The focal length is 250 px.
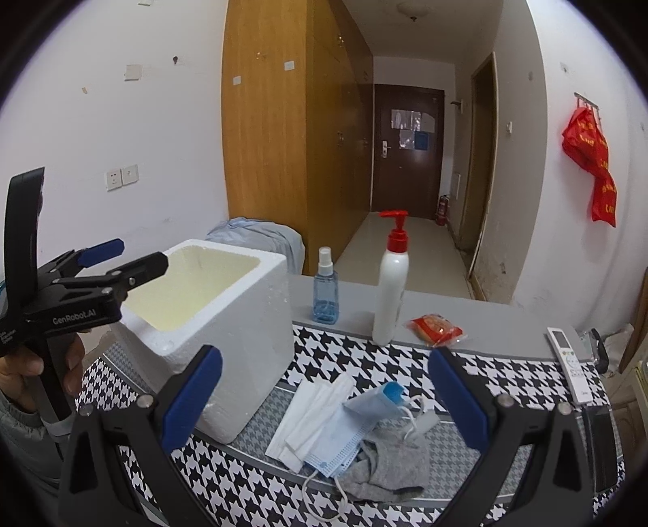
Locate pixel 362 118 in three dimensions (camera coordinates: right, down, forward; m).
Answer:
(0.438, -1.810, 2.431)

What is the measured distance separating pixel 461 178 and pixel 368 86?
170.5 cm

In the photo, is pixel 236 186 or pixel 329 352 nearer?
pixel 329 352

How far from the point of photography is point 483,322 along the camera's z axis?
393 millimetres

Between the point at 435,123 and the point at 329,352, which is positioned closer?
the point at 329,352

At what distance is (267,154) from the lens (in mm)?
1305

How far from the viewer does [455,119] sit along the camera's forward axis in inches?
104.78

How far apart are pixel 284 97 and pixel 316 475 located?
151.3 centimetres

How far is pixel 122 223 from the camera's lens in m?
0.830

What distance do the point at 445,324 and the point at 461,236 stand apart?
100.51 inches

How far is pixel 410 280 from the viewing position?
198.7cm

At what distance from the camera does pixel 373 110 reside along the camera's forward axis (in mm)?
2996

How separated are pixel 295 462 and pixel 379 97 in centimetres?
394.9

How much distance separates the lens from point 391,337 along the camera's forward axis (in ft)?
1.178

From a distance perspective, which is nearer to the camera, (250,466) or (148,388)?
(250,466)

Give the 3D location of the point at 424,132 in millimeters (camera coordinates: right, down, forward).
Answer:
(1435, -2060, 2924)

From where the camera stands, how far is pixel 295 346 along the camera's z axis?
14.51 inches

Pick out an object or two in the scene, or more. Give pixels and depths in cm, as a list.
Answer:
- grey cloth (388, 462): 18.0 cm
- houndstooth mat (364, 357): 34.6 cm
- red snack packet (435, 327): 36.0 cm
- blue spray bottle (325, 288): 38.7 cm
- white pump bottle (391, 283): 31.5 cm
- foam box (227, 320): 19.4 cm
